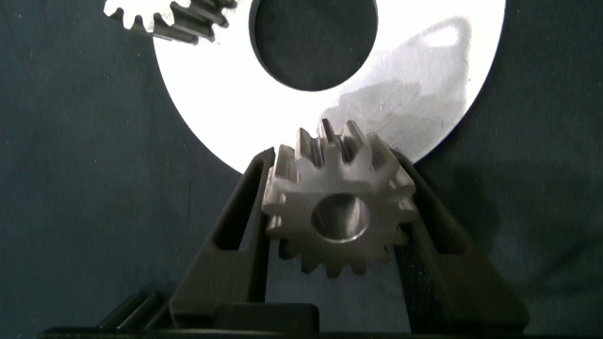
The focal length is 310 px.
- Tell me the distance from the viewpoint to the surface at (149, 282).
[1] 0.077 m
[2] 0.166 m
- [2] 0.166 m
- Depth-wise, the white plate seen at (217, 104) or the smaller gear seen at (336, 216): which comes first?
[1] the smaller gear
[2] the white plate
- [1] the smaller gear
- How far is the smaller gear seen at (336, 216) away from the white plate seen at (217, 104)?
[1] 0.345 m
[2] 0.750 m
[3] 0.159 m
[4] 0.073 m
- [4] 0.073 m
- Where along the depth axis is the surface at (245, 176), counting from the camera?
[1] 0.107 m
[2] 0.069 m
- [1] 0.107 m
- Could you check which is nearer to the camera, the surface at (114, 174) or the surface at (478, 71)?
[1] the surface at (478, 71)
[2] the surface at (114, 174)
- [1] the surface at (478, 71)
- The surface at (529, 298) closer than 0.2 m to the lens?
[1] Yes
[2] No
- [1] Yes
